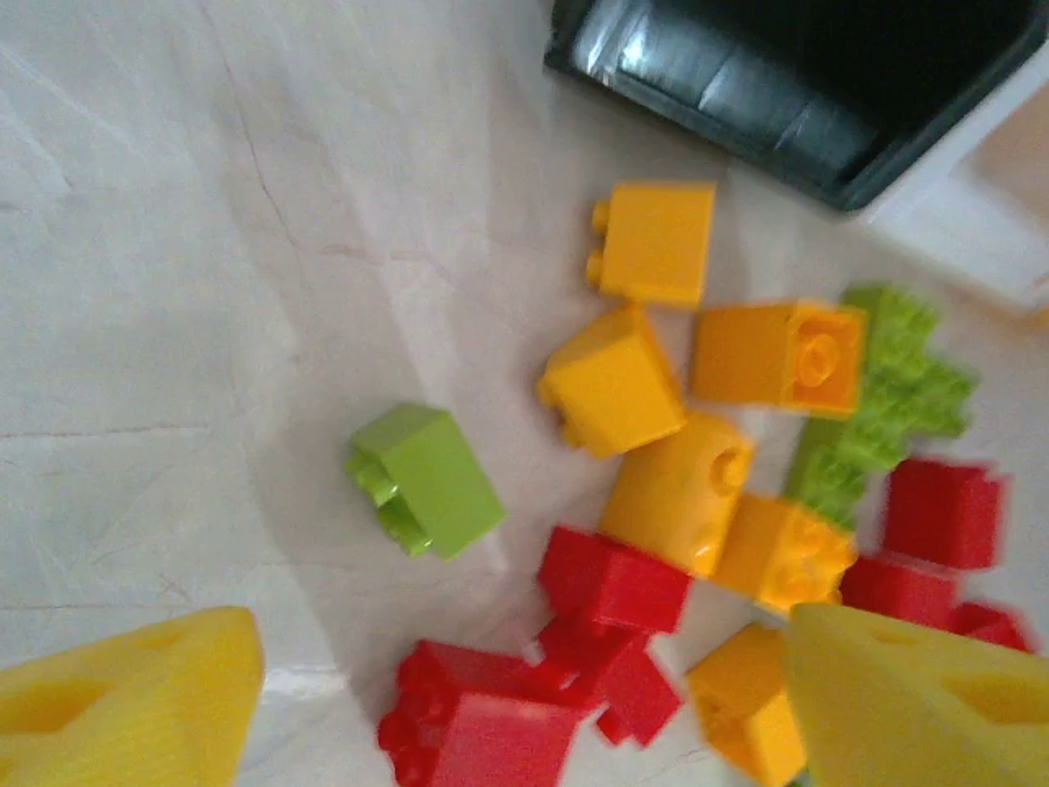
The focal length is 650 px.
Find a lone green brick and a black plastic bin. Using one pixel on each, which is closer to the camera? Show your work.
Lone green brick: at (426, 479), depth ≈ 14.7 cm
Black plastic bin: at (787, 99), depth ≈ 17.8 cm
Compare the depths: 14.7 < 17.8
Closer: lone green brick
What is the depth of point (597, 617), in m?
0.171
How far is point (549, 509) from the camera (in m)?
0.200
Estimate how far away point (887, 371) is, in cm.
24.3
